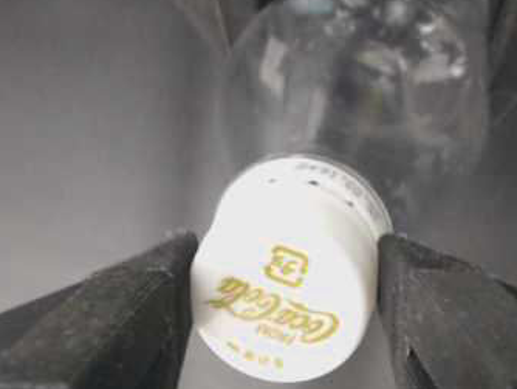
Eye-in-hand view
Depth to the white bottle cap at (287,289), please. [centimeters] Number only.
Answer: 15.1
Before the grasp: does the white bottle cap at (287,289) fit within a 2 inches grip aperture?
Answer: yes
